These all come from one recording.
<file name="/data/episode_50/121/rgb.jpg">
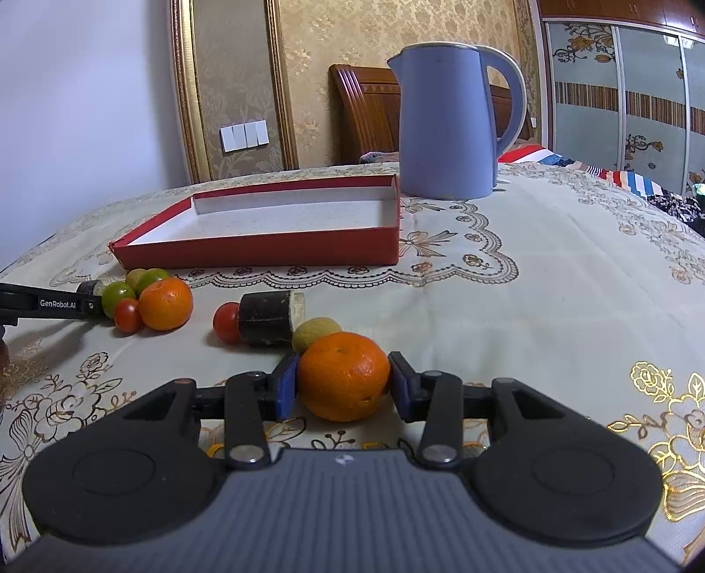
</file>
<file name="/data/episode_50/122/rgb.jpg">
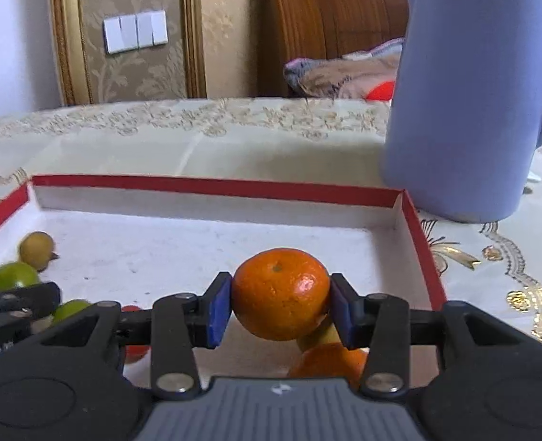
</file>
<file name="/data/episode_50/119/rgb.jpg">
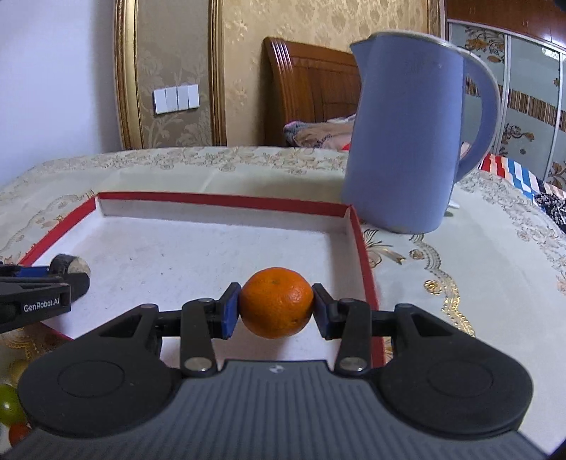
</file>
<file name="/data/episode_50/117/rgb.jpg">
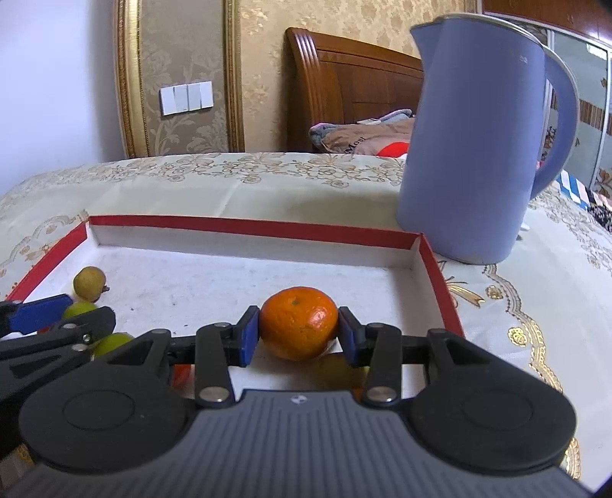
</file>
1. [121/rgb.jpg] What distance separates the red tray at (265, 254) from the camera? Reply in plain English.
The image puts the red tray at (265, 254) at a depth of 11.3 inches.
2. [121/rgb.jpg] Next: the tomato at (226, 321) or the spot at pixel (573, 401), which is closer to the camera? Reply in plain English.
When the tomato at (226, 321) and the spot at pixel (573, 401) are compared by distance to the camera, the closer is the spot at pixel (573, 401).
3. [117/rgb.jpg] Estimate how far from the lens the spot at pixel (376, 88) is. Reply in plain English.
The distance between the lens and the spot at pixel (376, 88) is 47.6 inches.
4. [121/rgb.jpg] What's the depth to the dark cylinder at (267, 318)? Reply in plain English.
Relative to the camera, the dark cylinder at (267, 318) sits at a depth of 7.2 inches.
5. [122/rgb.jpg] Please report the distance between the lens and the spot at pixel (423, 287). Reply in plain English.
The spot at pixel (423, 287) is at a depth of 7.4 inches.
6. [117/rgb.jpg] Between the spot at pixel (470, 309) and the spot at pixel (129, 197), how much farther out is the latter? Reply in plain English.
The spot at pixel (129, 197) is farther from the camera than the spot at pixel (470, 309) by 6.6 inches.
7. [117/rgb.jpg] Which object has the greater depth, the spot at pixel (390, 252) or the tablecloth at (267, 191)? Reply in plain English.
Looking at the spot at pixel (390, 252) and the tablecloth at (267, 191), the one further back is the tablecloth at (267, 191).
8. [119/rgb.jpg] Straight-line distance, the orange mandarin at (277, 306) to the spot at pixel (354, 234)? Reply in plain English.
Measured point to point, the orange mandarin at (277, 306) and the spot at pixel (354, 234) are 5.8 inches apart.
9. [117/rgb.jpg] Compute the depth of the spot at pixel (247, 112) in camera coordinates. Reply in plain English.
In camera coordinates, the spot at pixel (247, 112) has a depth of 38.2 inches.
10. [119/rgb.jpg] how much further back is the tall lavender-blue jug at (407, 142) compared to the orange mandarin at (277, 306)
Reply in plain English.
From the camera, the tall lavender-blue jug at (407, 142) is more distant than the orange mandarin at (277, 306) by 5.5 inches.
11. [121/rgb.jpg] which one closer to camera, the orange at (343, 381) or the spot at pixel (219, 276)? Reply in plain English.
Between the spot at pixel (219, 276) and the orange at (343, 381), the nearer to the camera turns out to be the orange at (343, 381).
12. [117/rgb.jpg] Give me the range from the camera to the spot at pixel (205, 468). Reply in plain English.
The z-distance from the camera to the spot at pixel (205, 468) is 1.4 inches.
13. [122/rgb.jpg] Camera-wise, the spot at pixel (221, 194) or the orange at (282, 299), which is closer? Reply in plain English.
When the spot at pixel (221, 194) and the orange at (282, 299) are compared by distance to the camera, the closer is the orange at (282, 299).
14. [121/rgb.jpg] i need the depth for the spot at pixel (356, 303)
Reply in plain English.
The distance from the camera to the spot at pixel (356, 303) is 9.1 inches.
